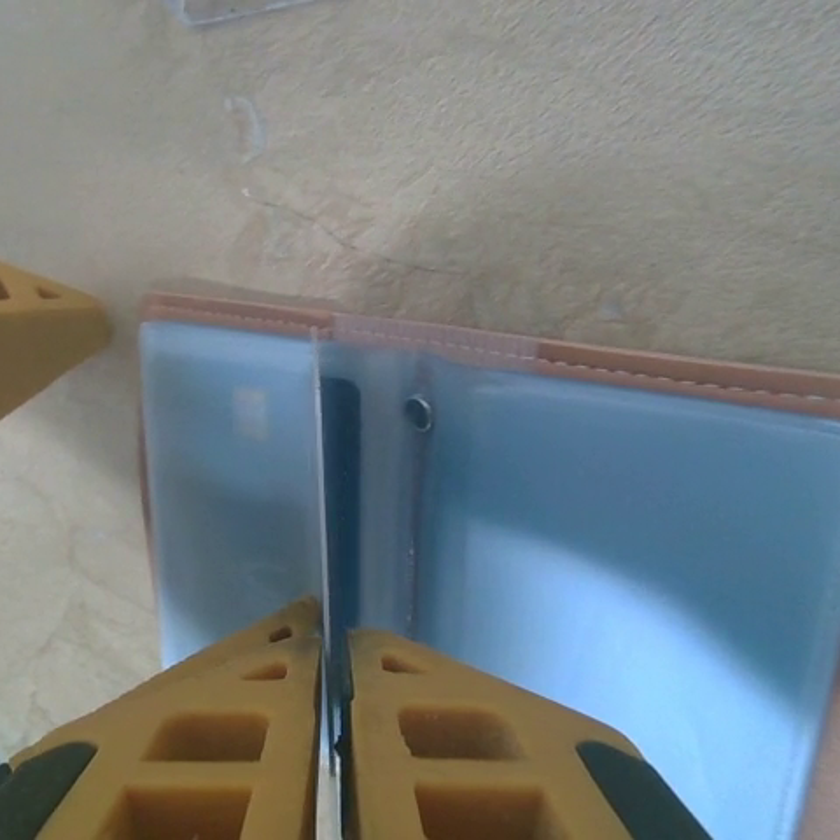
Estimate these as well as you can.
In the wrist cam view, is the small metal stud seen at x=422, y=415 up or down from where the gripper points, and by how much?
Up: 1.5 centimeters
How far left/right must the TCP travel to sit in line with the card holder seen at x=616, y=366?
Right: 4.4 centimeters
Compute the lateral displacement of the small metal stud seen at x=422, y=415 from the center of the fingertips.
Right: 1.5 centimeters
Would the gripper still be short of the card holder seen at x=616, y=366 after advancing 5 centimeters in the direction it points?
No
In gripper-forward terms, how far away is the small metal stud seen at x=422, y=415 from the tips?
4.5 centimeters
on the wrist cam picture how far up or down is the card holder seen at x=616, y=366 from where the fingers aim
Up: 3.1 centimeters
